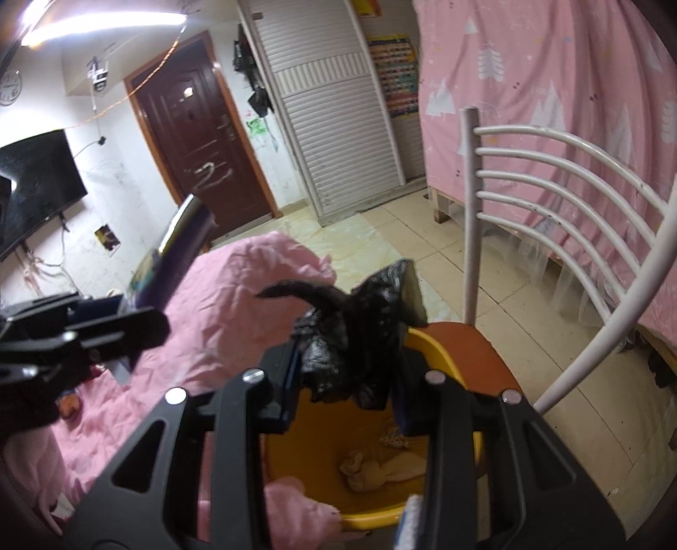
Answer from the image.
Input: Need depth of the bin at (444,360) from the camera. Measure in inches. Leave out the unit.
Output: 9.8
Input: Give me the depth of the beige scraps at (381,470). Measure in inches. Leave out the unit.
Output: 12.3
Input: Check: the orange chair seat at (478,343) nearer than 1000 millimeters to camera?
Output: yes
